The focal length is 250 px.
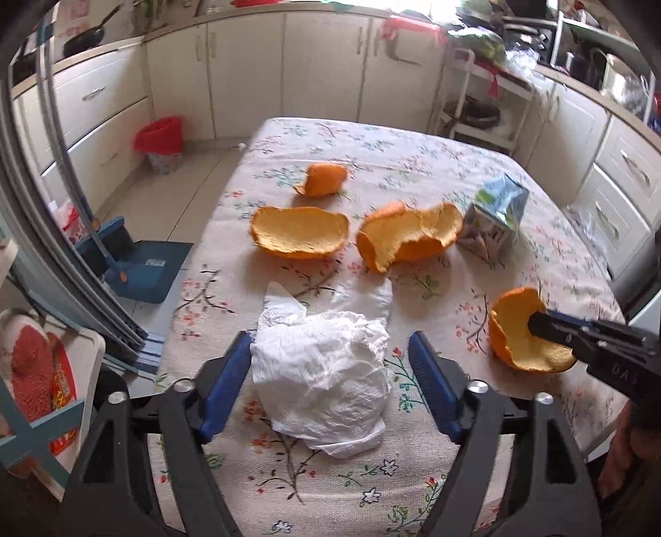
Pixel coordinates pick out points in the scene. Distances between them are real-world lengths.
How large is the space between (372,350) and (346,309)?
0.042m

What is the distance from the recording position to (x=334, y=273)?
176 mm

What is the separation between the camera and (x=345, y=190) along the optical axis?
24.5 cm

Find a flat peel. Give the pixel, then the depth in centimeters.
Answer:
(299, 231), 17.8 centimeters

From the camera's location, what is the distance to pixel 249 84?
3.046 ft

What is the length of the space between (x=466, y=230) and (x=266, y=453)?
21.9 centimetres

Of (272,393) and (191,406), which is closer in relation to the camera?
(191,406)

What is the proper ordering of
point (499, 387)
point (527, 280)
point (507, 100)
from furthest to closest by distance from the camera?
point (507, 100) > point (527, 280) > point (499, 387)

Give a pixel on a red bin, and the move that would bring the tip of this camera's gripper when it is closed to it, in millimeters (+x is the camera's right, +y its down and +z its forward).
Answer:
(159, 138), offset (-786, -641, 746)

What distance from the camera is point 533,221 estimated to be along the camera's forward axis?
10.13 inches

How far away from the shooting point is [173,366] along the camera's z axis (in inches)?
4.66

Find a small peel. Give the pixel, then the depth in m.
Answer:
[324,180], 0.219 m

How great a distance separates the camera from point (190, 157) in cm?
114.8

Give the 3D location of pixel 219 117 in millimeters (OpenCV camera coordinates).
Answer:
(-558, -773, 1044)

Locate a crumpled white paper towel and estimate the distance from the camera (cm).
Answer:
(326, 371), 10.7 cm

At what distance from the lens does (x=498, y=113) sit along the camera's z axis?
0.779 m

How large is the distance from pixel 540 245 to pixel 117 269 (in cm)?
86.6

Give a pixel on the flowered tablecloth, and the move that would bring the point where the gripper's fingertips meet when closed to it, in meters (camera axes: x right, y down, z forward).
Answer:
(413, 136), offset (0.146, -0.261, 0.247)

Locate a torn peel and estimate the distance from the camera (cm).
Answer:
(408,241), 16.3 cm

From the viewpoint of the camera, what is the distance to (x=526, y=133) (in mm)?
766

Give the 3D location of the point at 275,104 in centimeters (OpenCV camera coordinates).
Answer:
(-25.5, -79.0, 102.4)

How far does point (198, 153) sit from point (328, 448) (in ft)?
4.898

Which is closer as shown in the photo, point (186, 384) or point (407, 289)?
point (186, 384)
